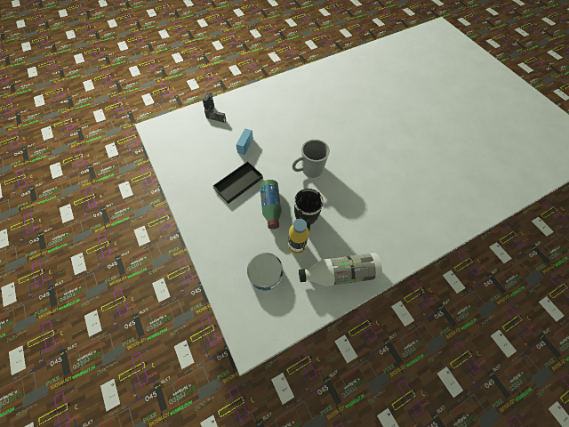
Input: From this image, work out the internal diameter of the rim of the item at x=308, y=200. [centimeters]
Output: about 7cm
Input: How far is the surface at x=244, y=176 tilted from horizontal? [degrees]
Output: about 0 degrees
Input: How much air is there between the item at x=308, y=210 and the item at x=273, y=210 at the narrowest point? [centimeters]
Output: about 3cm
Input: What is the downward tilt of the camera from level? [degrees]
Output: about 62 degrees
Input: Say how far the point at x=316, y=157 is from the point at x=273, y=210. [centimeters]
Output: about 23cm
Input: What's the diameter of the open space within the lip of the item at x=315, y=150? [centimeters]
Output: about 7cm
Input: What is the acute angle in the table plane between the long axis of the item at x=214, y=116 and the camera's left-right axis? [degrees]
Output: about 17 degrees
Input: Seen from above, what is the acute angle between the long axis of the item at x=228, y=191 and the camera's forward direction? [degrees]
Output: about 46 degrees
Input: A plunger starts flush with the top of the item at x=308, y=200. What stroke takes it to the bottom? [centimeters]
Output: about 8cm
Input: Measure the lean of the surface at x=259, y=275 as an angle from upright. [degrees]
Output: about 90 degrees
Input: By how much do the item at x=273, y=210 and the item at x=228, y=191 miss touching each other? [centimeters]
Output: about 3cm
